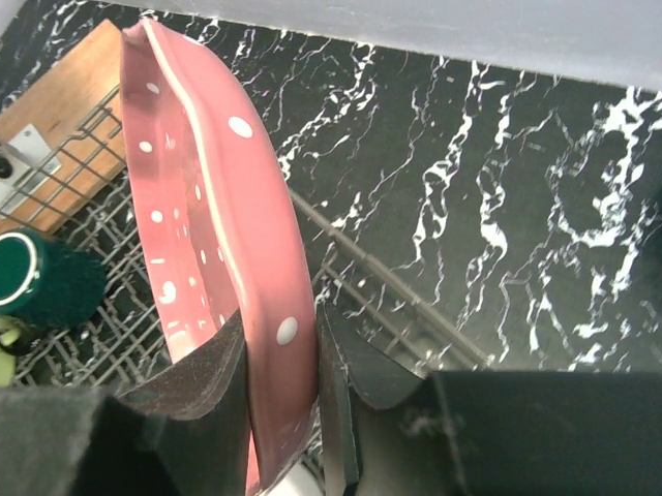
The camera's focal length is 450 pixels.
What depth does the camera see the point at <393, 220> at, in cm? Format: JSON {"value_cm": 42.6}
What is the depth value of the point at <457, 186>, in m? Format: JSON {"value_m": 0.425}
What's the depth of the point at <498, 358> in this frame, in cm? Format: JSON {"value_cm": 36.8}
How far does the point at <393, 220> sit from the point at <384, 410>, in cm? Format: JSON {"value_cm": 38.0}
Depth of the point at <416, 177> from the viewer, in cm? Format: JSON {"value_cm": 43.6}
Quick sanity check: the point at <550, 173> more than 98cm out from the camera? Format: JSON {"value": false}
